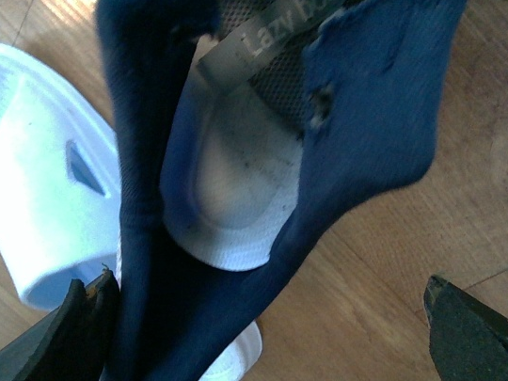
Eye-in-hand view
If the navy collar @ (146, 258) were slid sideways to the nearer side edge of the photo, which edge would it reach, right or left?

left

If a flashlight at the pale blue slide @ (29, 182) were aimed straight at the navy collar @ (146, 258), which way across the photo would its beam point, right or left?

right

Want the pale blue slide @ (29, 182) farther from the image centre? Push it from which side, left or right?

right

